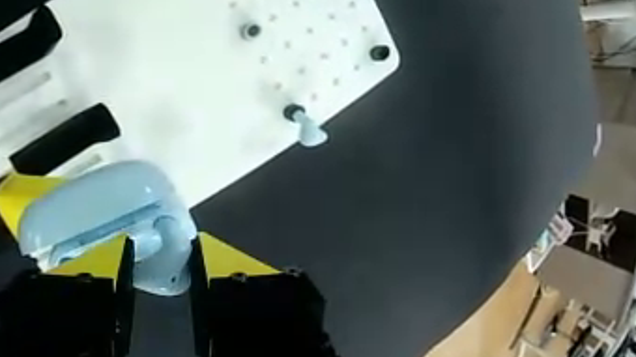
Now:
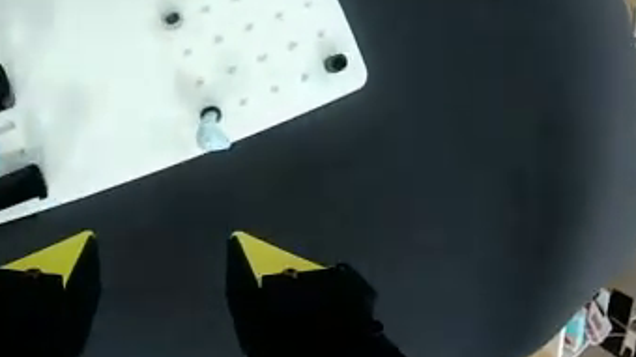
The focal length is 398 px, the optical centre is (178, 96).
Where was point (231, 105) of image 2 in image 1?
[305, 101]
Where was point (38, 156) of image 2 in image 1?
hidden
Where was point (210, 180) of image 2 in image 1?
[294, 168]
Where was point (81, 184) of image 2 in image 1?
[189, 194]
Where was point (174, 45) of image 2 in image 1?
[252, 54]
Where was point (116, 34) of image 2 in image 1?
[196, 51]
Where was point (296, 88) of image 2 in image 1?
[351, 79]
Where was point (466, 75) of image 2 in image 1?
[463, 47]
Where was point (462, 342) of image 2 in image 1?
[481, 255]
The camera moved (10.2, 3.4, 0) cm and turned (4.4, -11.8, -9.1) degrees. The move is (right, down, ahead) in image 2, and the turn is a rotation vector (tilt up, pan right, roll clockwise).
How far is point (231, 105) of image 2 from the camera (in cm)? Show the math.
Same point in image 1: (305, 101)
Lens distortion: small
Corrected for the turn = (305, 101) rotated by (-4.4, 11.8, 9.1) degrees = (399, 163)
Shift in x = 399 - 231 = 168 px
Pixels from centre = 399 - 178 = 221 px
Depth = (focal length * move right - pixels from centre * move ahead) / shift = (398 * 10.2 - 221 * 0) / 168 = (4059.6 - 0) / 168 = 4059.6 / 168 = 24.2 cm
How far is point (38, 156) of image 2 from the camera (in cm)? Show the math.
Same point in image 1: hidden, so can't triangulate
Depth ~ 24.2 cm
